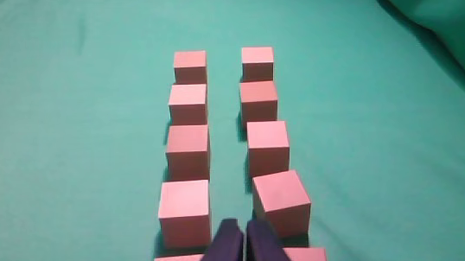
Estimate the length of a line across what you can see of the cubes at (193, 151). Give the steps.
Actual size ~ 2.9 cm
Edges: (167, 153), (208, 151)
Size in pixels = sqrt((208 - 167)**2 + (153 - 151)**2) = 41 px
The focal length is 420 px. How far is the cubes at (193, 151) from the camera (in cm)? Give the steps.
Depth = focal length * actual size / size in pixels = 420 * 2.9 / 41 = 29.7 cm
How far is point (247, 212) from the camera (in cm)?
28.3
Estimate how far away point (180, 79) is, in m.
0.40
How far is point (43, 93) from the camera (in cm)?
40.0
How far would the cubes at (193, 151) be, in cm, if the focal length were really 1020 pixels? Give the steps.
Depth = focal length * actual size / size in pixels = 1020 * 2.9 / 41 = 72.1 cm
